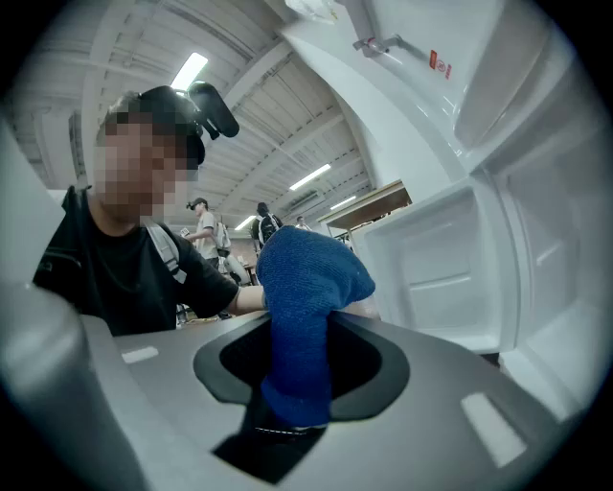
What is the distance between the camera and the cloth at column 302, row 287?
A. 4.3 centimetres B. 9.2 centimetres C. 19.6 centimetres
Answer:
B
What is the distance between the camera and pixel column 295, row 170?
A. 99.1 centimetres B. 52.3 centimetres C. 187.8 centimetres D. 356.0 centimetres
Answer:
D
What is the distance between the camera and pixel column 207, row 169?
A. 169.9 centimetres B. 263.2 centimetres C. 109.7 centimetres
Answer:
B
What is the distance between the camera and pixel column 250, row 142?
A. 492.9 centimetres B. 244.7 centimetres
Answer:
B
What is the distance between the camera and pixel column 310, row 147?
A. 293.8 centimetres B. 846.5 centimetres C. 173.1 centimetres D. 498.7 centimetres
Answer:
A
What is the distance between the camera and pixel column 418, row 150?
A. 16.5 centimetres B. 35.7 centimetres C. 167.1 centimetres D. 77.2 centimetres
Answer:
B
